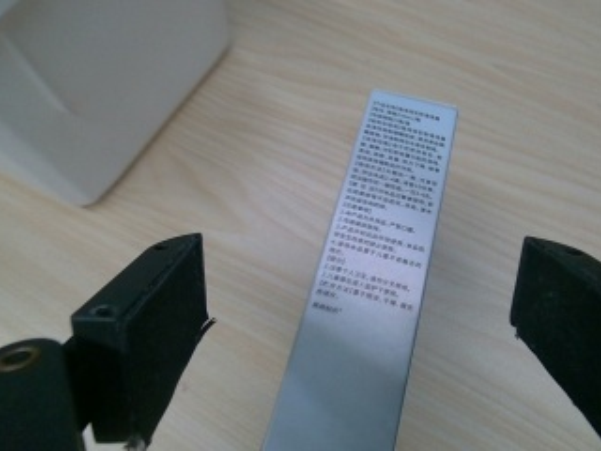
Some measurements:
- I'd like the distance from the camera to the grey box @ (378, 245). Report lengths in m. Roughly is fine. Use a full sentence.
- The camera sees the grey box @ (378, 245) at a depth of 0.13 m.
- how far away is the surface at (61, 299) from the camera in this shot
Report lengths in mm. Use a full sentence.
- From the lens, the surface at (61, 299) is about 222 mm away.
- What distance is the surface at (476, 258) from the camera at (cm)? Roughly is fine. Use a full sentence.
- Along the camera's viewing axis, the surface at (476, 258) is 22 cm out.
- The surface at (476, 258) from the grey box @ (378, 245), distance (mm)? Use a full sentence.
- The actual distance between the surface at (476, 258) and the grey box @ (378, 245) is close to 113 mm.
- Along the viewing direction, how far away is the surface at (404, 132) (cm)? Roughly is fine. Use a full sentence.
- The surface at (404, 132) appears at a camera distance of 15 cm.
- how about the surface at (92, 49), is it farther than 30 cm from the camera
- no
